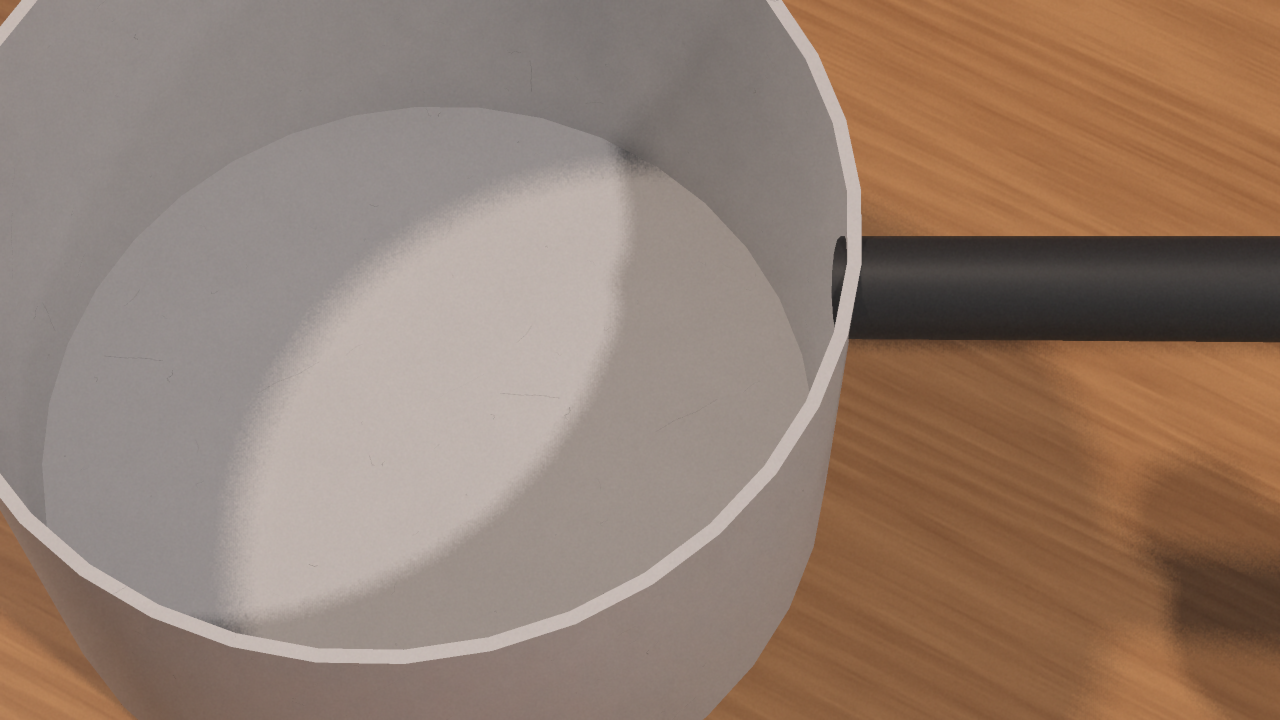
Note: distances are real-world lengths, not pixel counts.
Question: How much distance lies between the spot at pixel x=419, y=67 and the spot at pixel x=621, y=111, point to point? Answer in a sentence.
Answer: The real-world distance between the spot at pixel x=419, y=67 and the spot at pixel x=621, y=111 is approximately 5.2 cm.

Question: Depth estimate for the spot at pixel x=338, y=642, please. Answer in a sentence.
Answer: The spot at pixel x=338, y=642 appears at a camera distance of 73.5 cm.

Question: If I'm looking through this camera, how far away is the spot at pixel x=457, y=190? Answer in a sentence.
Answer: The z-distance from the camera to the spot at pixel x=457, y=190 is 78.9 cm.

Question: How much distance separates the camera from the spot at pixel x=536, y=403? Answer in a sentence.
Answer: The distance between the lens and the spot at pixel x=536, y=403 is 76.2 cm.

